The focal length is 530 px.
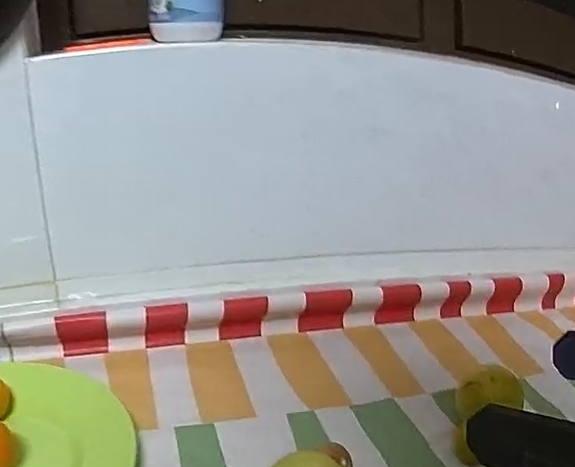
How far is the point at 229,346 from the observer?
43.3 cm

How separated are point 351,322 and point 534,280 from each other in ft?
0.742

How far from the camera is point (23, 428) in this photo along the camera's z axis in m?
0.303

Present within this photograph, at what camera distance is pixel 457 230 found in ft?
1.696

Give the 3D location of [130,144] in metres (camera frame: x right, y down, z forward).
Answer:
(-0.118, -0.072, 0.396)

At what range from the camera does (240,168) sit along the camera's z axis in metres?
0.430

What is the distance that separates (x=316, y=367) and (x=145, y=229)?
0.177m

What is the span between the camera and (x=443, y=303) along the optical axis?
506mm

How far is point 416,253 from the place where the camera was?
1.667 feet

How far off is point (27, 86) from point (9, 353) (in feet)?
0.729

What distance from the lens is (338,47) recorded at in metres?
0.426

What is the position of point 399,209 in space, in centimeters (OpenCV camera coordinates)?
(10.4, -2.5, 48.8)

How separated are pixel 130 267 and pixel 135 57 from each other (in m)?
0.173

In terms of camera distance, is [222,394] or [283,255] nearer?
[222,394]

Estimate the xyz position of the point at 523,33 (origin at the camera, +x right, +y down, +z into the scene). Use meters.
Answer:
(0.285, -0.246, 0.552)

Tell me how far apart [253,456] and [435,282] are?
0.265 m

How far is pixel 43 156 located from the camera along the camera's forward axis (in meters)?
0.375

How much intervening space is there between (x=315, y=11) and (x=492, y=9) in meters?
0.217

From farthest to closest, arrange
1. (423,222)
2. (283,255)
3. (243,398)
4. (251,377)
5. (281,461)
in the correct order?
(423,222)
(283,255)
(251,377)
(243,398)
(281,461)

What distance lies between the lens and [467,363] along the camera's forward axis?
0.433 metres

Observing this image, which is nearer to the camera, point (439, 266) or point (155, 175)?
point (155, 175)

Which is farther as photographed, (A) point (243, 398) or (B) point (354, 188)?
(B) point (354, 188)

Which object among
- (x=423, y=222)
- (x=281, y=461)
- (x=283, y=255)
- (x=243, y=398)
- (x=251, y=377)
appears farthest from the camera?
(x=423, y=222)
